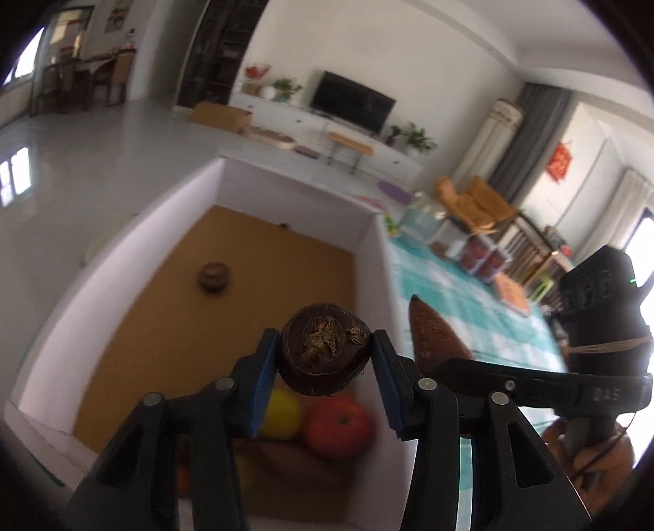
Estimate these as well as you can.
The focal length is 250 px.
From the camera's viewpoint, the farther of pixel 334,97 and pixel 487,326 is pixel 334,97.
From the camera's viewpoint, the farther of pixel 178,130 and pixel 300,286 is pixel 178,130.
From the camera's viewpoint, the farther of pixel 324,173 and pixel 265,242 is pixel 324,173.
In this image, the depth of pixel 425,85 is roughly 2.13 m.
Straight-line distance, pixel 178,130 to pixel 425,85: 2.74 m.
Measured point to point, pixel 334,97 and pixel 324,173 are 1.02 m apart.
